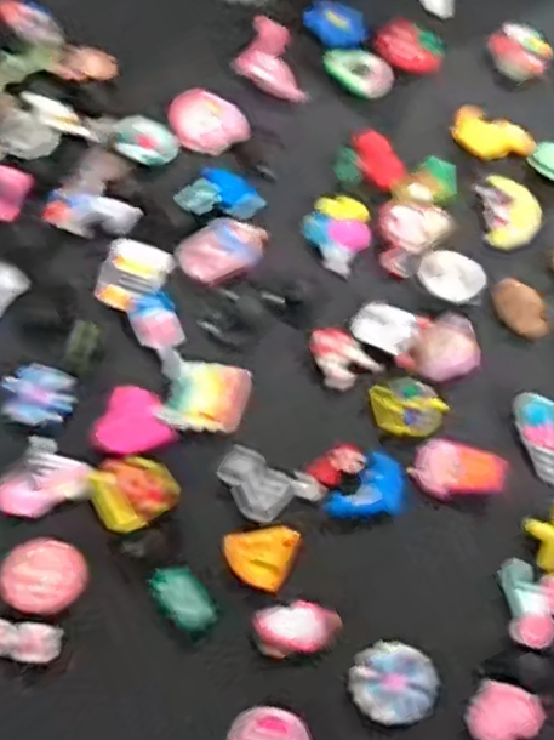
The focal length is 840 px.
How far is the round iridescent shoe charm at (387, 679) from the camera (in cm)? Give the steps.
Edge pixels: (346, 686), (440, 685)
Physical size ≈ 3.4 cm
Size in the image = √((440 - 346)² + (686 - 685)²) = 94 px
Depth = focal length · physical size / size in the image = 840 · 3.4 / 94 = 30.4 cm
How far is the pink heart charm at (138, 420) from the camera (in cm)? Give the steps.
Edge pixels: (90, 436), (177, 436)
Physical size ≈ 3.5 cm
Size in the image = 177 - 90 = 87 px
Depth = focal length · physical size / size in the image = 840 · 3.5 / 87 = 33.8 cm
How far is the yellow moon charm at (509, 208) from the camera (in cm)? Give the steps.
Edge pixels: (505, 176), (505, 251)
Physical size ≈ 3.3 cm
Size in the image = 251 - 176 = 75 px
Depth = focal length · physical size / size in the image = 840 · 3.3 / 75 = 37.0 cm
